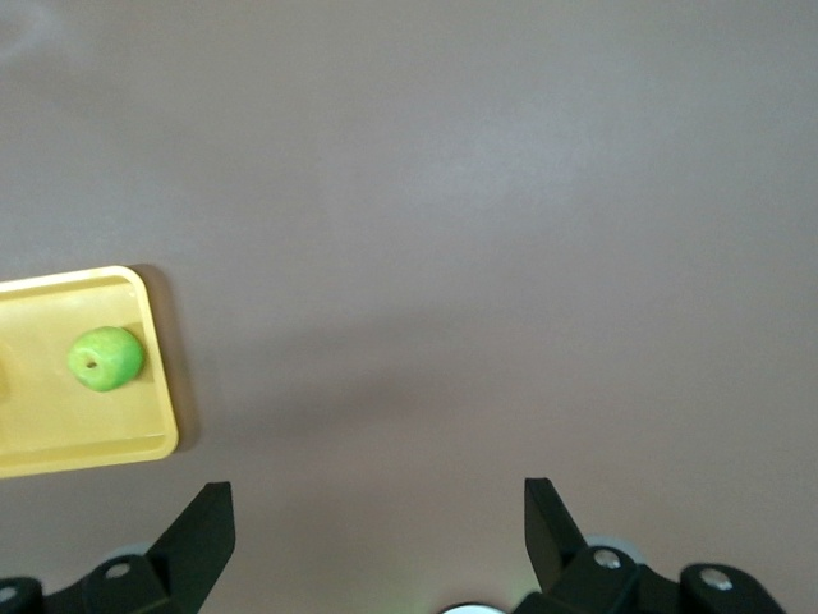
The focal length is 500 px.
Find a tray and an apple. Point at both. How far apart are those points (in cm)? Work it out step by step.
Tray: pixel (60, 425), depth ≈ 69.3 cm
Apple: pixel (106, 357), depth ≈ 60.3 cm
Offset in the image plane ≈ 16.1 cm
Depth offset = 69.3 - 60.3 = 9.0 cm
Distance = √(offset in the image plane² + depth offset²) = √(16.1² + 9.0²) = 18.4 cm
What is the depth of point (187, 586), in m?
0.12
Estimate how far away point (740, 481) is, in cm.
64.4
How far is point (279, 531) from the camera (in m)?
0.70
